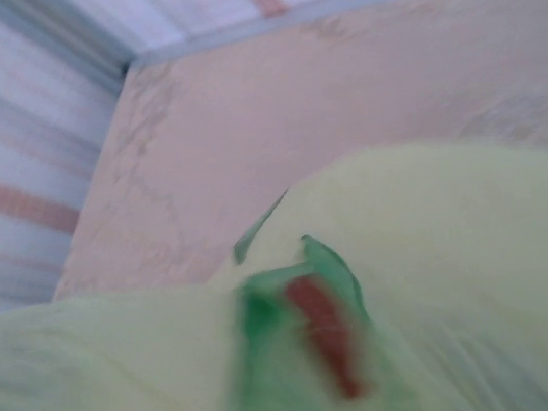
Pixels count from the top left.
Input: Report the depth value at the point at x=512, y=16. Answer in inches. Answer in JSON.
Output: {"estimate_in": 11.7}
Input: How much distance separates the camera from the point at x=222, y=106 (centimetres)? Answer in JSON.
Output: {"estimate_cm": 43.4}
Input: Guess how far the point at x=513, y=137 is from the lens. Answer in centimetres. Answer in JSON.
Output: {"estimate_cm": 27.1}
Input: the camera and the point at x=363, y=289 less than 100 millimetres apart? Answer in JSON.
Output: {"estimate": false}
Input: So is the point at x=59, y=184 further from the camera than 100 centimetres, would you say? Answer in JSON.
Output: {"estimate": false}
